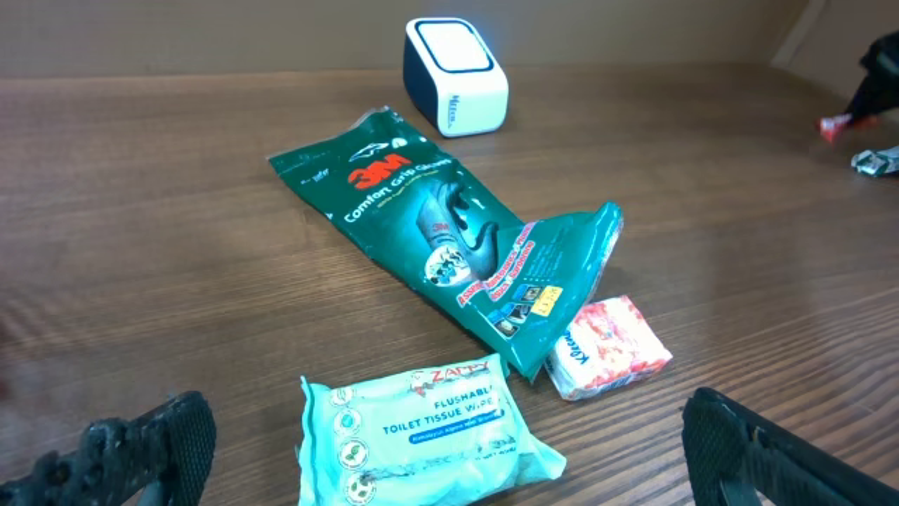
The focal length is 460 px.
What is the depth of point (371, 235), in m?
0.343
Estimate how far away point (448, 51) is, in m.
0.487
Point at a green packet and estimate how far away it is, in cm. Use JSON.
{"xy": [419, 440], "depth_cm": 22.0}
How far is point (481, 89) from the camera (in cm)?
47.8
